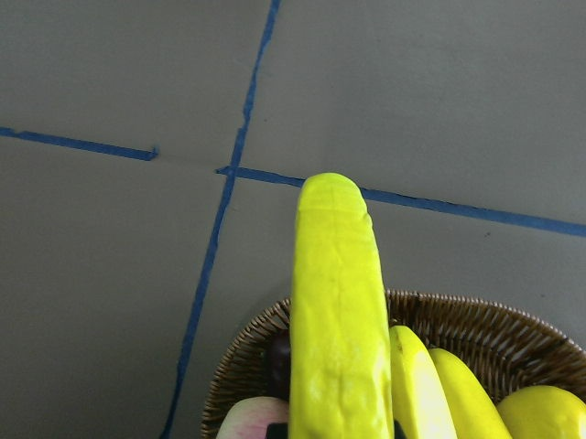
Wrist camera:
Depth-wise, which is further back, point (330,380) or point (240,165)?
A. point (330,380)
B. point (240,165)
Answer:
B
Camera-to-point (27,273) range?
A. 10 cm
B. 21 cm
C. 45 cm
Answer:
C
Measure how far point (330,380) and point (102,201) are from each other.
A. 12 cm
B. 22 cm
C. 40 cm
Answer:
C
